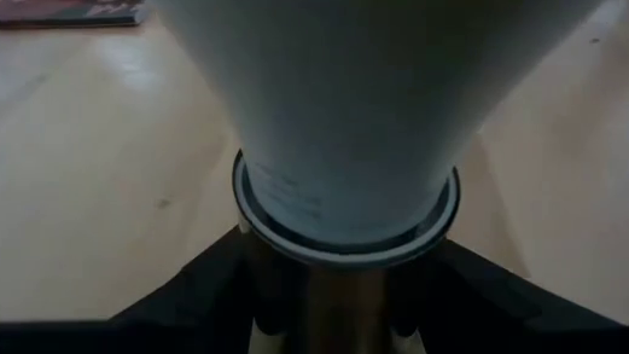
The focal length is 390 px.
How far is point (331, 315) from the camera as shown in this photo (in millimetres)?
77

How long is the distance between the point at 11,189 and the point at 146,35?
0.161 metres

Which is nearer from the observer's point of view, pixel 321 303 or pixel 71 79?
pixel 321 303

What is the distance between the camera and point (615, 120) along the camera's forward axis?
0.221 m

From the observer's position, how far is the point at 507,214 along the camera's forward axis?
168 mm

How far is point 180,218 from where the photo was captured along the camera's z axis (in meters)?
0.159

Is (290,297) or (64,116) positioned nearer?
(290,297)

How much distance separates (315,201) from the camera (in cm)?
6.2

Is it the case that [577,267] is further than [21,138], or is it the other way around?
[21,138]

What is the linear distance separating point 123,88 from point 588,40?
331mm

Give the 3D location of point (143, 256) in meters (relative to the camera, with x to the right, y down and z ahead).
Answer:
(-0.065, 0.030, 0.145)

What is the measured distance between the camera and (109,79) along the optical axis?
0.777 ft

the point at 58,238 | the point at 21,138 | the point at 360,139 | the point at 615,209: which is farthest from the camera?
the point at 21,138

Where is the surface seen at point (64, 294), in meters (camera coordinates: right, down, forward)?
(-0.088, 0.041, 0.132)

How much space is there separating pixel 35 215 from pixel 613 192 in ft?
0.824

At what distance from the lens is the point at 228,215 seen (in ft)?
0.528

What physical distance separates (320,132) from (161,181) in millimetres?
143

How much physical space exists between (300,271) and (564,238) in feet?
0.446

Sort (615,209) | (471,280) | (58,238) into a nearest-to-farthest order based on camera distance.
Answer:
1. (471,280)
2. (58,238)
3. (615,209)

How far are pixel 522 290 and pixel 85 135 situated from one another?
0.671 ft

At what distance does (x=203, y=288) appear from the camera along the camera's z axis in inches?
2.64

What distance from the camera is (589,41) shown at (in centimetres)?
29.7

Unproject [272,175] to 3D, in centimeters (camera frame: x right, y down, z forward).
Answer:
(-0.7, 0.0, 6.2)
